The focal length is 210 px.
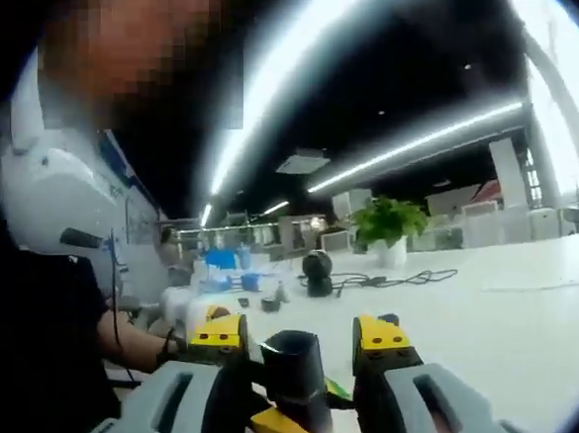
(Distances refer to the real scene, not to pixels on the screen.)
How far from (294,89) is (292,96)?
0.120 m

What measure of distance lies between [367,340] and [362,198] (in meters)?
4.839

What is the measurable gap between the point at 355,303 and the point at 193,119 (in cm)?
278.3

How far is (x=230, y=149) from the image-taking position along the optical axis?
3244 mm

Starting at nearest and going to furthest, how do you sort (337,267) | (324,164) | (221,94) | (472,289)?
(472,289) → (337,267) → (221,94) → (324,164)

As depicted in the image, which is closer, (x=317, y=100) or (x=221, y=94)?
(x=221, y=94)

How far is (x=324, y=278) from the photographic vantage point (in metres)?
0.603

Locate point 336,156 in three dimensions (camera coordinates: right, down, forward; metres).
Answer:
(0.895, -1.173, 3.903)

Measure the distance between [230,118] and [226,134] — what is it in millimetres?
404

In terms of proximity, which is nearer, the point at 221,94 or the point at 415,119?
the point at 221,94

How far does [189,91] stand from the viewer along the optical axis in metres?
1.829

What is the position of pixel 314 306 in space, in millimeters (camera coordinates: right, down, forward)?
(62, 238, 511)

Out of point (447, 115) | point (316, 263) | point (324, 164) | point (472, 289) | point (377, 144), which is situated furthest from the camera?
point (324, 164)

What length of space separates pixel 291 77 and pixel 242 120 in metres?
0.912

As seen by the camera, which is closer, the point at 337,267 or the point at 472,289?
the point at 472,289

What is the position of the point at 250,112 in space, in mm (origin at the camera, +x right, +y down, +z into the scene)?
(-506, -1303, 2369)

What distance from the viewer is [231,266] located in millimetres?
1432

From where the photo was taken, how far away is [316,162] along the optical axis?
3858 mm

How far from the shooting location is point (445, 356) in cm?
16.9

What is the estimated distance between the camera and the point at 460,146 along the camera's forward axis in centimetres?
298.8

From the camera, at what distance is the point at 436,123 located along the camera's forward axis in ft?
8.460

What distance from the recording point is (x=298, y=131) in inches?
118.96

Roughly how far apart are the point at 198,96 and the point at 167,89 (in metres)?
0.393
